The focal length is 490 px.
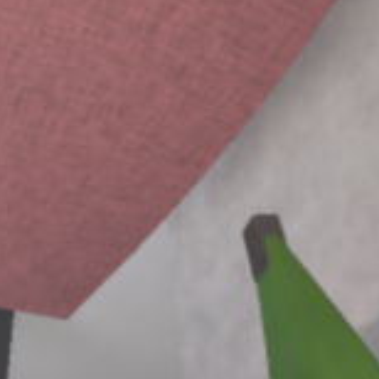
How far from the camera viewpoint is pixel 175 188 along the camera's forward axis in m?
0.476

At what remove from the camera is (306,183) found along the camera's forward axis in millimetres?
633

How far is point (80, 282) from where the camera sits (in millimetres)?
593

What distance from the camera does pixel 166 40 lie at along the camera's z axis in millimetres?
343

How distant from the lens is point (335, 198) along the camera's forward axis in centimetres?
58.3

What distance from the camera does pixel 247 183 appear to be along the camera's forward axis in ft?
2.443

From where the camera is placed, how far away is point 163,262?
7.677 feet

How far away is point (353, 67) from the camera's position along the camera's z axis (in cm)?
59.2

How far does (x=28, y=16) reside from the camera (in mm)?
304
